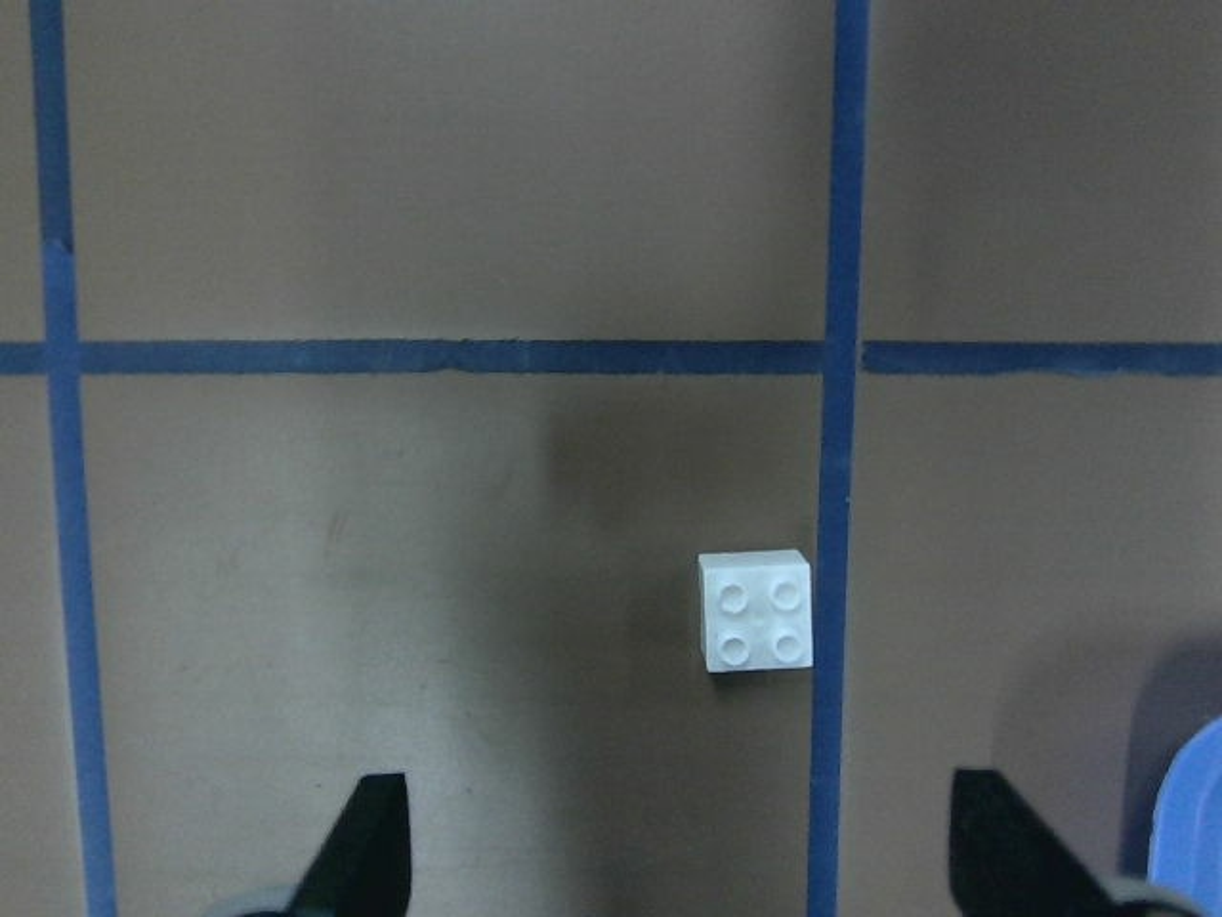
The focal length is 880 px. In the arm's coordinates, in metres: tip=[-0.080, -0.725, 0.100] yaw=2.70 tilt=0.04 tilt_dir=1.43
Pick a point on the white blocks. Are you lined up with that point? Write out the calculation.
White blocks: pixel (755, 612)
Going straight down, the gripper lands at: (654, 607)
Offset right in the picture ≈ 0.027 m
Offset up in the picture ≈ 0.004 m
Picture right, in the arm's axes = (cos(yaw), sin(yaw)) = (cos(2.70), sin(2.70)) = (-0.904, 0.427)
Picture up, in the arm's axes = (-sin(yaw), cos(yaw)) = (-0.427, -0.904)
Move = offset right × picture right + offset up × picture up = 0.027 × (-0.904, 0.427) + 0.004 × (-0.427, -0.904) = (-0.026, 0.008) m
New position = tip + move = (-0.080, -0.725) + (-0.026, 0.008) = (-0.106, -0.717) m
Length of the move = √((-0.026)² + 0.008²) = 0.027 m
Lined up (within 0.02 m)? 0.027 ≥ 0.02, so no
